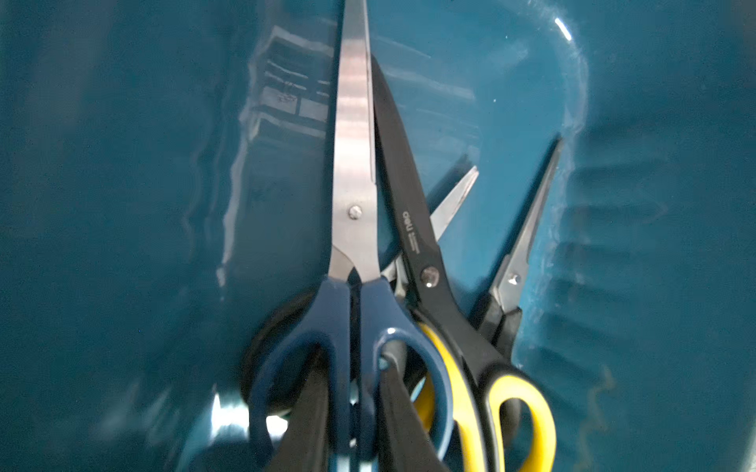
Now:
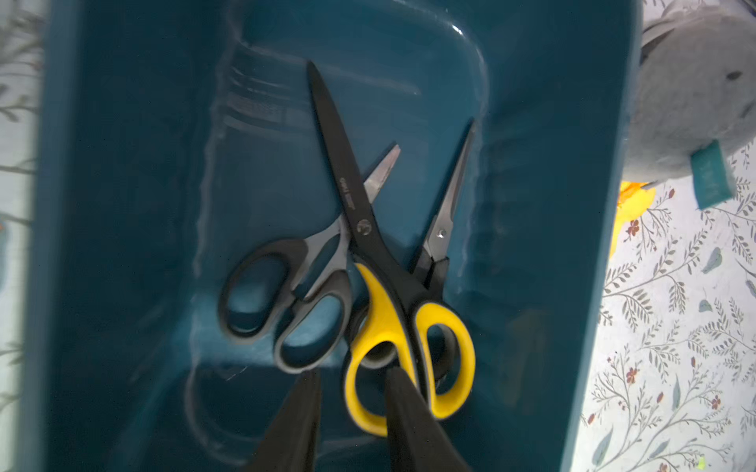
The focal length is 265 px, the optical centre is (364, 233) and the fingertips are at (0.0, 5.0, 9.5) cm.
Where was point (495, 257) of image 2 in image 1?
[577, 310]
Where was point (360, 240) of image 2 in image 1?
[424, 292]
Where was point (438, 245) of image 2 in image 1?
[509, 293]
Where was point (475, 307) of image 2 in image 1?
[548, 368]
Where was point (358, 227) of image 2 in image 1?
[423, 276]
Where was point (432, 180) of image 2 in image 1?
[506, 207]
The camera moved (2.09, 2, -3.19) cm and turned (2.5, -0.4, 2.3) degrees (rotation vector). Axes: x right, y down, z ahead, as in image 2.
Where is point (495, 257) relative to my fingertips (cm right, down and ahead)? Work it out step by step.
Match in image 1: (577, 310)
Lens distortion: small
Without the rotation = (577, 310) rotated by (-2.5, 0.4, -2.3) degrees = (586, 314)
Shift in x = 586 - 495 = 91 px
Pixels from centre = 586 - 364 = 222 px
Depth = (focal length * move right - pixels from centre * move ahead) / shift = (265 * 2.09 - 222 * (-3.19)) / 91 = (553.85 - (-708.18)) / 91 = 1262.03 / 91 = 13.9 cm
Right of the camera = (x - centre x) * depth / focal length = (495 - 364) * 13.9 / 265 = 6.9 cm
Down from the camera = (y - centre y) * depth / focal length = (257 - 233) * 13.9 / 265 = 1.3 cm
From the fingertips = (right, down, depth) - fingertips = (6.9, 1.3, 13.9) - (0.0, 5.0, 9.5) = (6.9, -3.7, 4.4) cm
If I closed now, would that point be between the fingertips? no
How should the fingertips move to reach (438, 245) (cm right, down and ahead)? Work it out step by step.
Match in image 1: (509, 293)
Lens distortion: small
Without the rotation = (509, 293) rotated by (-2.5, 0.4, -2.3) degrees = (516, 300)
Shift in x = 516 - 438 = 78 px
Pixels from centre = 516 - 364 = 152 px
Depth = (focal length * move right - pixels from centre * move ahead) / shift = (265 * 2.09 - 152 * (-3.19)) / 78 = (553.85 - (-484.88)) / 78 = 1038.73 / 78 = 13.3 cm
Right of the camera = (x - centre x) * depth / focal length = (438 - 364) * 13.3 / 265 = 3.7 cm
Down from the camera = (y - centre y) * depth / focal length = (245 - 233) * 13.3 / 265 = 0.6 cm
From the fingertips = (right, down, depth) - fingertips = (3.7, 0.6, 13.3) - (0.0, 5.0, 9.5) = (3.7, -4.4, 3.8) cm
If I closed now, would that point be between the fingertips? no
